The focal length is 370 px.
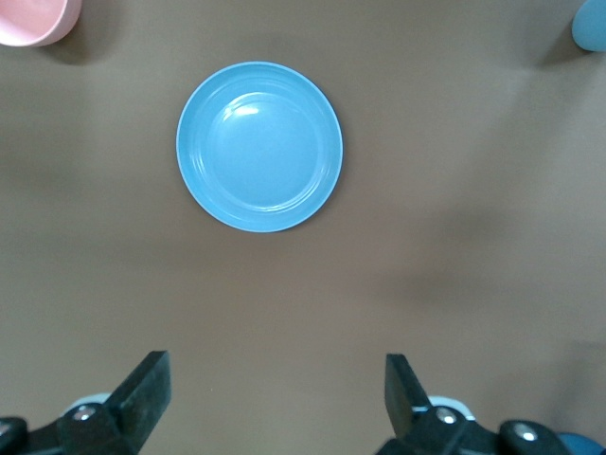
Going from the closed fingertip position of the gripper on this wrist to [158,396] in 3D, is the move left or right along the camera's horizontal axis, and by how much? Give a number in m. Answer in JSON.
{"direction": "left", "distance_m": 0.045}

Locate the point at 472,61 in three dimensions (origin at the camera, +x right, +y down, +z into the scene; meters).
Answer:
(0.192, -0.192, 0.417)

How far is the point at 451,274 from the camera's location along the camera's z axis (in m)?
0.481

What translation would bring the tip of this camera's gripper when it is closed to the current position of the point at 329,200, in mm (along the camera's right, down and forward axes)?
(41, -96, 305)

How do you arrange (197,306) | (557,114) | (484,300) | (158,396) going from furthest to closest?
(197,306), (484,300), (557,114), (158,396)

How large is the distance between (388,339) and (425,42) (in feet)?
1.249

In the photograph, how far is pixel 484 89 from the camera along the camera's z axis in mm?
423

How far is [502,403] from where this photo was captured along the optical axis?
52.4 cm

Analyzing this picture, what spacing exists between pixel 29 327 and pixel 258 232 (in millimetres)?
388

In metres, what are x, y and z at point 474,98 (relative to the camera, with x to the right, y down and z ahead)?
(0.199, -0.153, 0.426)

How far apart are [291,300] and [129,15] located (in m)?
0.407

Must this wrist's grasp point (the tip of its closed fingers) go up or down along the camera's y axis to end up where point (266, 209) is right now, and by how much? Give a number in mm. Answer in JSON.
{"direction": "up", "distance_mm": 85}

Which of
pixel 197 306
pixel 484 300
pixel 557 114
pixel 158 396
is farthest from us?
pixel 197 306

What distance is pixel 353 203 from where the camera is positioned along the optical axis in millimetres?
467

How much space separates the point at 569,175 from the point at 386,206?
222 mm

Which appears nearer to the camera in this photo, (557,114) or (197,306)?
(557,114)

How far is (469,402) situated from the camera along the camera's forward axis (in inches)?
20.75

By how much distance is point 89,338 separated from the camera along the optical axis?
0.545 metres

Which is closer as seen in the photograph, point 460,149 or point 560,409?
point 460,149

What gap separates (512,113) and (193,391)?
1.897ft

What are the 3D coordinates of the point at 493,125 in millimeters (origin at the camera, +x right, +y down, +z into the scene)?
(224, -123, 432)

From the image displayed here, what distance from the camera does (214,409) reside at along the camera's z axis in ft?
1.841

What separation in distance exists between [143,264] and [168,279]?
0.128 feet

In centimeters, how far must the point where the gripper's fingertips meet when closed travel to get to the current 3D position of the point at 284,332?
36.6

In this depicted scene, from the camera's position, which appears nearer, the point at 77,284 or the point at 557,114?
the point at 557,114

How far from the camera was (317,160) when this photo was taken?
0.449 m

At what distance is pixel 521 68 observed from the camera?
1.362ft
